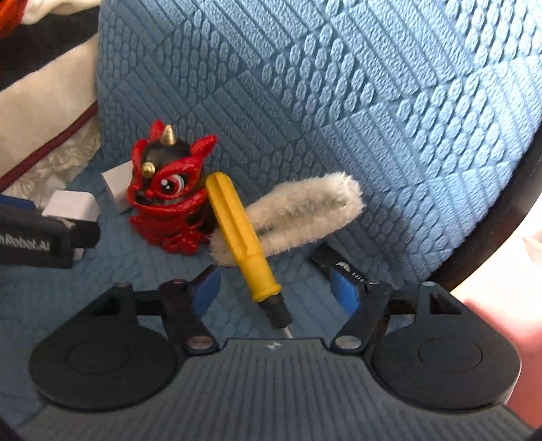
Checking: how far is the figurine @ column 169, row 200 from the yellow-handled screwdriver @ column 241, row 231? Around 5.1 centimeters.
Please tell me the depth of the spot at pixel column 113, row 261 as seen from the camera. Around 16.3 centimeters.
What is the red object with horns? It is a small red figurine with horns and a large eye.
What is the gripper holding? The gripper isn't holding anything; its two black fingers are open.
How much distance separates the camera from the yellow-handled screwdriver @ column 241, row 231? Around 16.0 centimeters.
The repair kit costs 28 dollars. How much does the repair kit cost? The repair kit costs 28 dollars.
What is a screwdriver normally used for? It is used for tightening or loosening screws.
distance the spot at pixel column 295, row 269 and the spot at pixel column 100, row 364 Around 16.5 centimeters.
